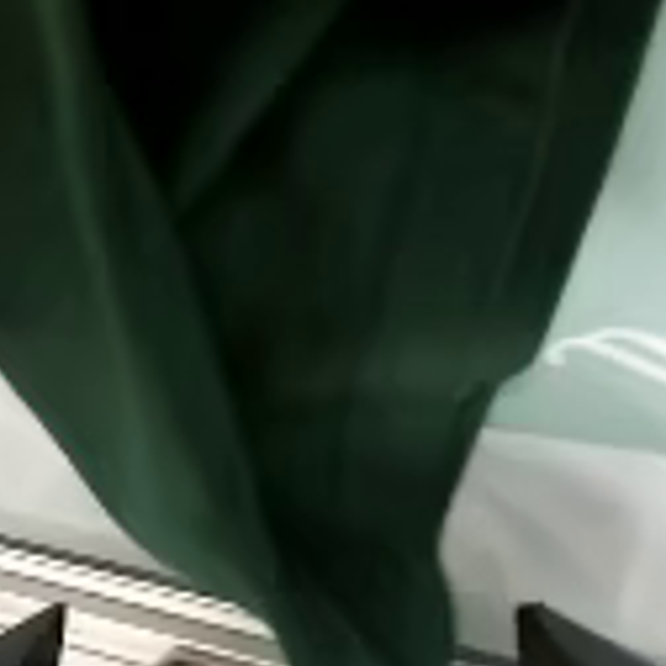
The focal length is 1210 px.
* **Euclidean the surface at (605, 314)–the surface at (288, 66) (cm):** 6.4
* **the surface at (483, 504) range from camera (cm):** 23.1
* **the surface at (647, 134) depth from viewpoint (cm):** 18.0
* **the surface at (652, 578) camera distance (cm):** 22.7
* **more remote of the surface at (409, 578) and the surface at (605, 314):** surface at (409, 578)
